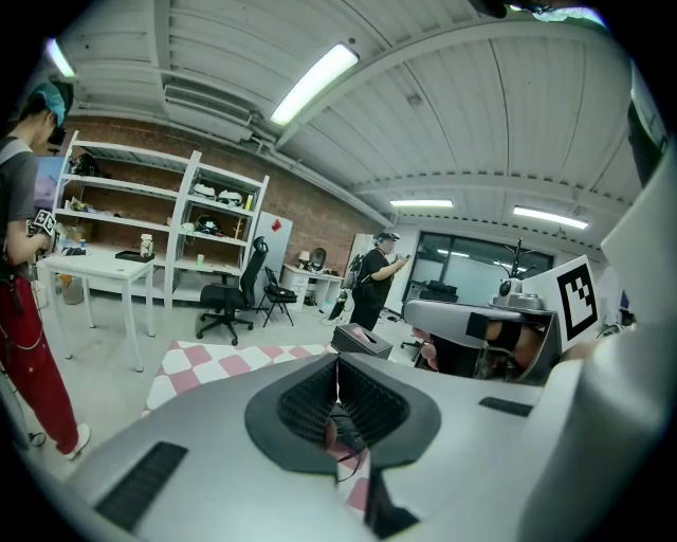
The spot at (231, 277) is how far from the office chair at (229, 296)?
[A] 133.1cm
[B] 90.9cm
[A] 133.1cm
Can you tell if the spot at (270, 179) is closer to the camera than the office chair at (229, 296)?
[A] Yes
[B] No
[B] No
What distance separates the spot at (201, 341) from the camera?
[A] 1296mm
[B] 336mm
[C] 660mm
[A] 1296mm
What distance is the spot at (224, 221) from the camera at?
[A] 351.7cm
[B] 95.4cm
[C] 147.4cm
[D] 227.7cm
[D] 227.7cm
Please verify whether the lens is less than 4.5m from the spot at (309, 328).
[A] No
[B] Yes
[B] Yes
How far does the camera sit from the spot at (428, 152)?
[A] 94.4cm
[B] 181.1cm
[B] 181.1cm
